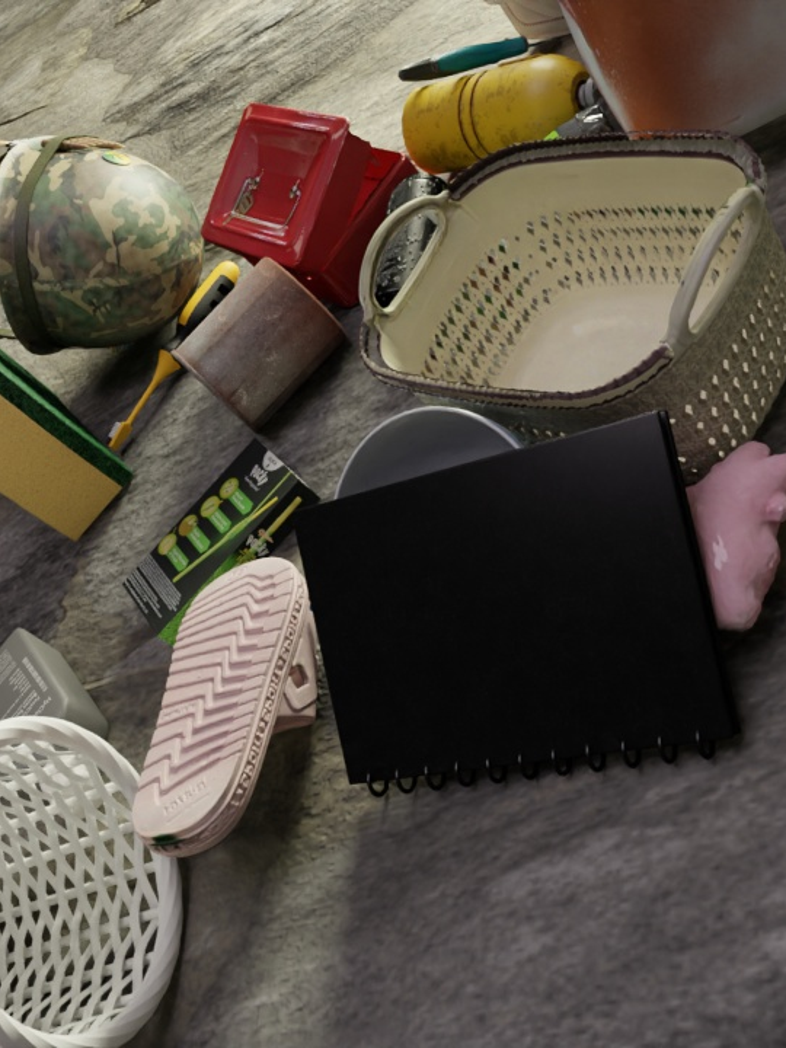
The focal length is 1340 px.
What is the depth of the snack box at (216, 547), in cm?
96.8
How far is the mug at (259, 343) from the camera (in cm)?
103.1
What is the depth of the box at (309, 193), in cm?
108.9
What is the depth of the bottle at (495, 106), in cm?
100.2
